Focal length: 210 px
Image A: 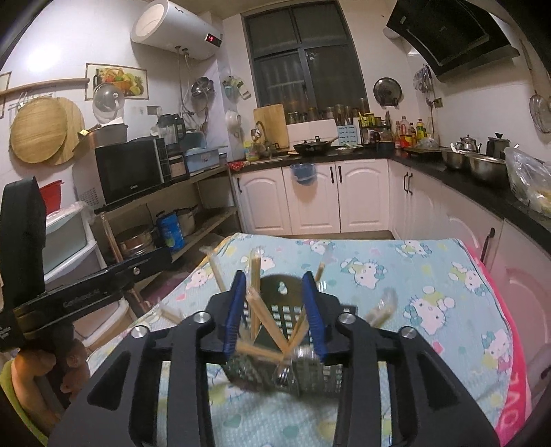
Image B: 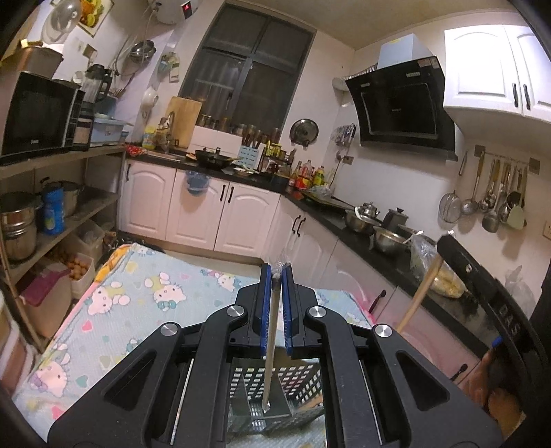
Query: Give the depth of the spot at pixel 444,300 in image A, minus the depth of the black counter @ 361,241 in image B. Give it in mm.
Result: -508
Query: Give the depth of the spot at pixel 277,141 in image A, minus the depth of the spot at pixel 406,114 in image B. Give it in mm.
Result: 955
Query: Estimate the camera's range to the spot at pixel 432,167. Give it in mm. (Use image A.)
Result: 647
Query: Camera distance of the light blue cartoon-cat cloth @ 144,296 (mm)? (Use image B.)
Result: 396
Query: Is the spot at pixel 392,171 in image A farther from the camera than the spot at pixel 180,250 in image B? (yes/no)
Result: No.
